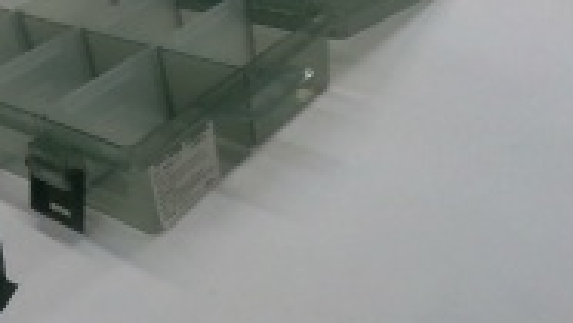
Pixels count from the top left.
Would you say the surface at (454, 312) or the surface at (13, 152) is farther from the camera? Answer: The surface at (13, 152)
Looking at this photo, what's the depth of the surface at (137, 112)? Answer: 289 mm
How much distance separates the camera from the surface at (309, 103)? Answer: 318 mm
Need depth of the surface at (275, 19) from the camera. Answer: 327 mm
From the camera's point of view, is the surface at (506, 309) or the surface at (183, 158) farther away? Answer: The surface at (183, 158)
